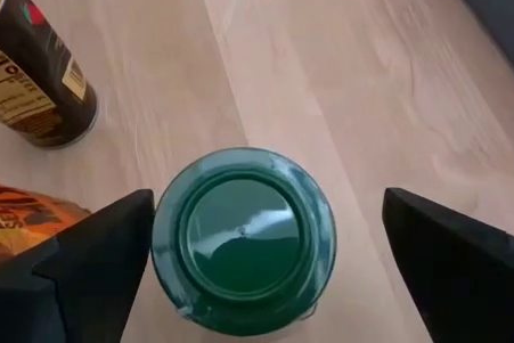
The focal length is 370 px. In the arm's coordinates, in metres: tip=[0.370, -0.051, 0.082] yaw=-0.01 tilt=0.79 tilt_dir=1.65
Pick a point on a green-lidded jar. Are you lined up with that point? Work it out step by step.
Green-lidded jar: pixel (244, 239)
Where the gripper would land, going straight down: (269, 202)
Error right in the image ≈ -0.006 m
Error up in the image ≈ -0.013 m
Image right, in the arm's axes = (cos(yaw), sin(yaw)) = (cos(-0.01), sin(-0.01)) = (1.000, -0.010)
Image up, in the arm's axes = (-sin(yaw), cos(yaw)) = (0.010, 1.000)
Move = error right × image right + error up × image up = -0.006 × (1.000, -0.010) + (-0.013) × (0.010, 1.000) = (-0.006, -0.013) m
Target = tip + move = (0.370, -0.051) + (-0.006, -0.013) = (0.364, -0.064) m
Length of the move = √((-0.006)² + (-0.013)²) = 0.014 m
Lined up (within 0.02 m)? 0.014 < 0.02, so yes
